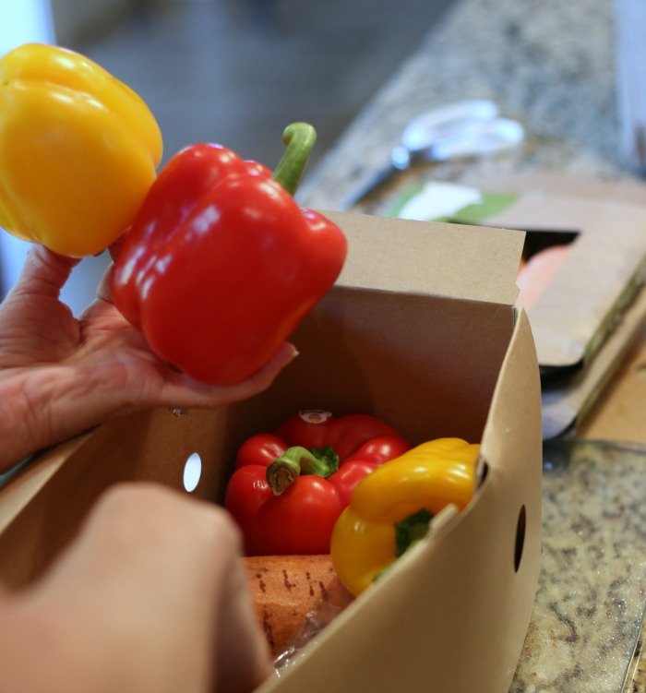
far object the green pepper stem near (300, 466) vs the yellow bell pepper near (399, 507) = green pepper stem
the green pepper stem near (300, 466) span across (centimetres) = 1.5
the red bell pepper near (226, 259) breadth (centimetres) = 9.4
